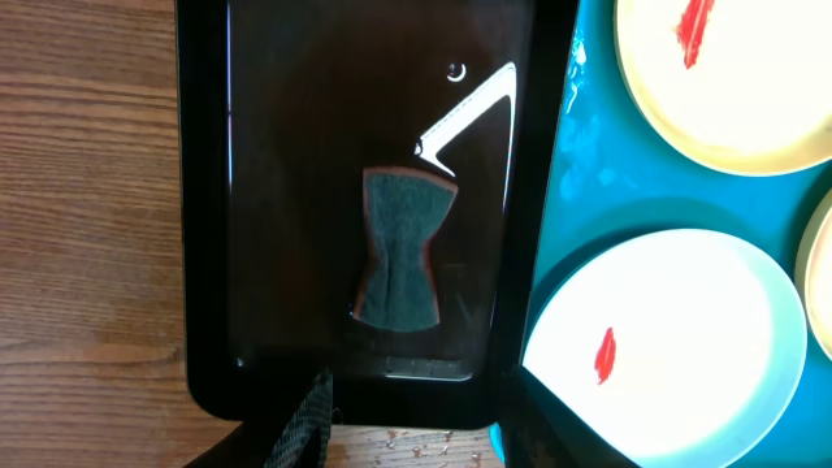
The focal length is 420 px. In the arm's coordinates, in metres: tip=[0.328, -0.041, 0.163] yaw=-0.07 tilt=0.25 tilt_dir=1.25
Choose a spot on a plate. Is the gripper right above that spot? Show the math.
Plate: at (666, 350)
Going straight down, the gripper lands at: (400, 241)
Error right in the image ≈ 0.181 m
Error up in the image ≈ -0.082 m
Image right, in the arm's axes = (cos(yaw), sin(yaw)) = (cos(-0.07), sin(-0.07)) = (0.998, -0.070)
Image up, in the arm's axes = (-sin(yaw), cos(yaw)) = (0.070, 0.998)
Move = error right * image right + error up * image up = 0.181 * (0.998, -0.070) + (-0.082) * (0.070, 0.998) = (0.175, -0.095) m
Target = tip + move = (0.328, -0.041) + (0.175, -0.095) = (0.503, -0.136) m
Length of the move = sqrt(0.175^2 + (-0.095)^2) = 0.199 m
Lined up (within 0.02 m)? 0.199 >= 0.02, so no
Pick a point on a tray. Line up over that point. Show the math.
Tray: at (631, 190)
Going straight down, the gripper lands at: (400, 241)
Error right in the image ≈ 0.143 m
Error up in the image ≈ 0.027 m
Image right, in the arm's axes = (cos(yaw), sin(yaw)) = (cos(-0.07), sin(-0.07)) = (0.998, -0.070)
Image up, in the arm's axes = (-sin(yaw), cos(yaw)) = (0.070, 0.998)
Move = error right * image right + error up * image up = 0.143 * (0.998, -0.070) + 0.027 * (0.070, 0.998) = (0.145, 0.017) m
Target = tip + move = (0.328, -0.041) + (0.145, 0.017) = (0.473, -0.024) m
Length of the move = sqrt(0.145^2 + 0.017^2) = 0.146 m
Already lined up (within 0.02 m)? 0.146 >= 0.02, so no
